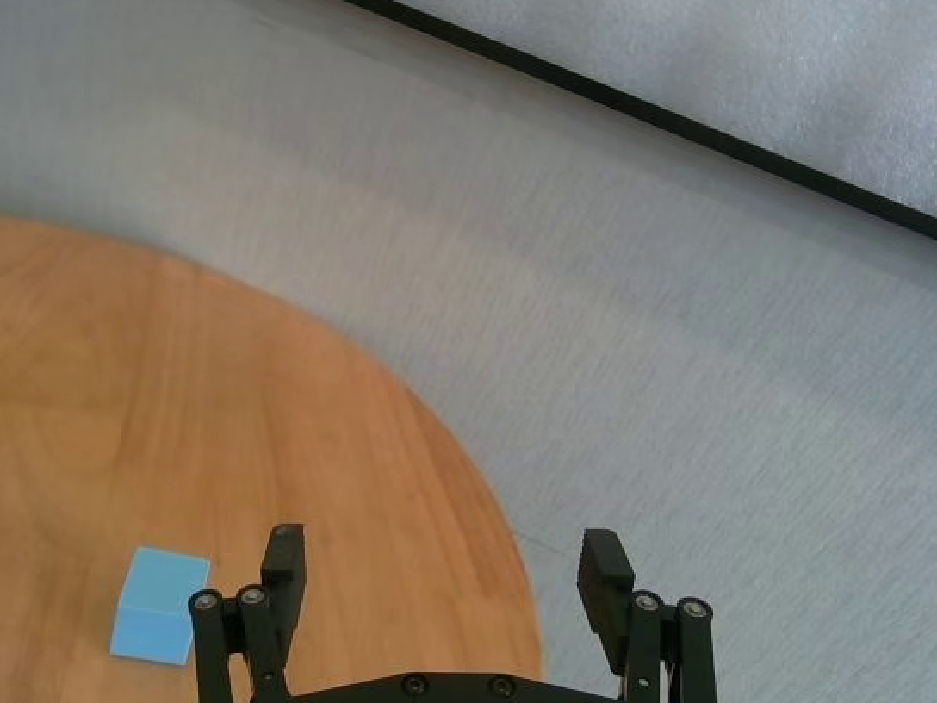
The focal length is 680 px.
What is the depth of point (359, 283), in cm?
55.9
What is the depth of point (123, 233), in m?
0.602
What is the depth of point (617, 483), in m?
0.563
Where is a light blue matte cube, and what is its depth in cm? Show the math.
Pixel: (152, 628)
Edges: (146, 659), (172, 553)
Size in pixels = sqrt((172 - 146)^2 + (659 - 553)^2) = 109 px
Real size: about 4.1 cm
Distance = focal length * real size / size in pixels = 680 * 4.1 / 109 = 25.6 cm
